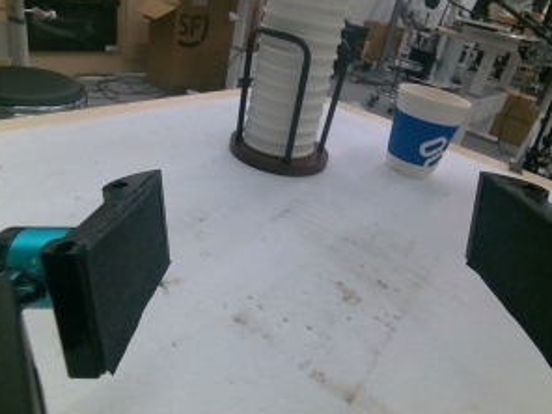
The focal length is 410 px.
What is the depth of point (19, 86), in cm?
107.2
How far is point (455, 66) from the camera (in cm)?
424.0
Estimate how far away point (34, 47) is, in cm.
240.4
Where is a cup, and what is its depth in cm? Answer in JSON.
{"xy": [431, 112], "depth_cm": 42.4}
